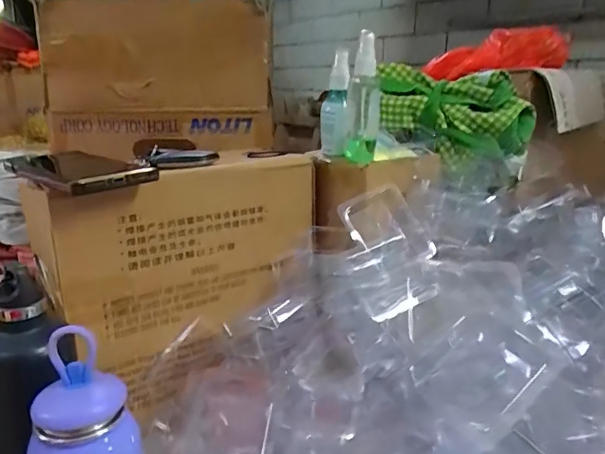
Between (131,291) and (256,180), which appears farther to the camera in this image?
(256,180)

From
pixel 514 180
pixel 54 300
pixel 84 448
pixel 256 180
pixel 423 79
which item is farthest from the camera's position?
pixel 423 79

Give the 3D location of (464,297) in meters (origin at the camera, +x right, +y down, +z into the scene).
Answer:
(0.146, 0.064, 0.461)

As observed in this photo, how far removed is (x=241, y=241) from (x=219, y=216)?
0.04 meters

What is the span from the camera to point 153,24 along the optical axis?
638 millimetres

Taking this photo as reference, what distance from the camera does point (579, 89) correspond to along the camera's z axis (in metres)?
0.73

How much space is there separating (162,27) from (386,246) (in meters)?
0.41

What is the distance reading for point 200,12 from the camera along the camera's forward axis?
27.24 inches

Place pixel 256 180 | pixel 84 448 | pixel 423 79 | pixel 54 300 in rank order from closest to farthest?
pixel 84 448 → pixel 54 300 → pixel 256 180 → pixel 423 79

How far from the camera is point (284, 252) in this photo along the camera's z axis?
1.910 ft

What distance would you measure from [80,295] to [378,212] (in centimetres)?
30.6

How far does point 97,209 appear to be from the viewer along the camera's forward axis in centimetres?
45.4

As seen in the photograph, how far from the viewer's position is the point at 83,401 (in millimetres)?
346

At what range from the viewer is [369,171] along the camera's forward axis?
562 mm

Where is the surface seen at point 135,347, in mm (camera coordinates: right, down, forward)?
(-166, 120, 510)

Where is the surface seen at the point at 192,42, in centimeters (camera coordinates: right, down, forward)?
(-16.0, -26.8, 74.4)

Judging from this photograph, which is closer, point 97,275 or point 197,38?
point 97,275

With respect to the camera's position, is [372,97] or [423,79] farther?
[423,79]

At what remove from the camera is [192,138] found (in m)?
0.75

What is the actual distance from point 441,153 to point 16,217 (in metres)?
0.49

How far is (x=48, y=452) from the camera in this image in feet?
1.10

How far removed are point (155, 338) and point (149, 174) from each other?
175mm

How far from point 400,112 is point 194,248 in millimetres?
319
